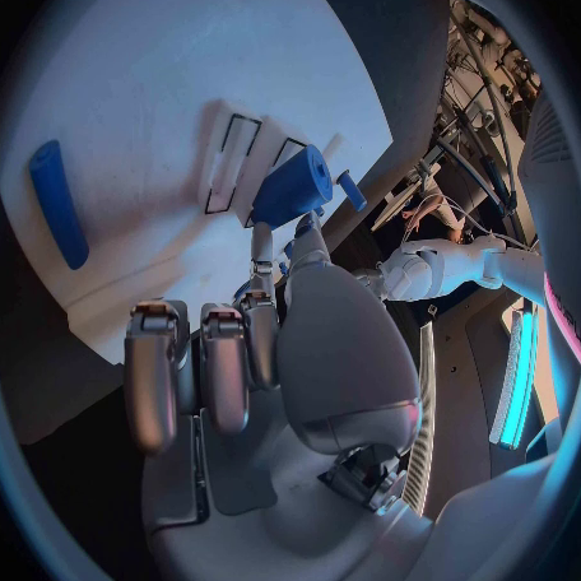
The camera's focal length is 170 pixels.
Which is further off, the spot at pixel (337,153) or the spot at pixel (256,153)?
spot at pixel (337,153)
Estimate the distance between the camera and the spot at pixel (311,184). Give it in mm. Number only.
90
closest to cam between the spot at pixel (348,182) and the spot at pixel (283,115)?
spot at pixel (283,115)
